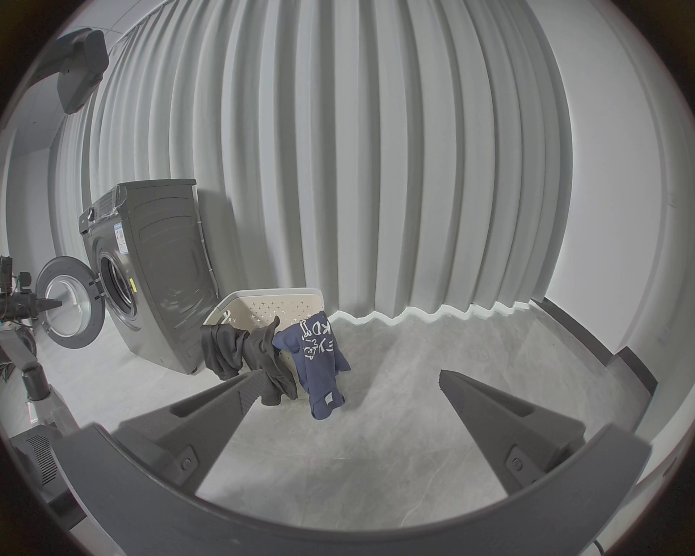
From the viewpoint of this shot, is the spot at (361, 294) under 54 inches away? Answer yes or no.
yes

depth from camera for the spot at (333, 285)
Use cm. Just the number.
101.7

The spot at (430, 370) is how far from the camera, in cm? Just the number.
72.2

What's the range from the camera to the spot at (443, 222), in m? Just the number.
0.837

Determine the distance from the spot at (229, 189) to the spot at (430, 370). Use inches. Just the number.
49.0

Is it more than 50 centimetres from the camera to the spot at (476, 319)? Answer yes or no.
yes

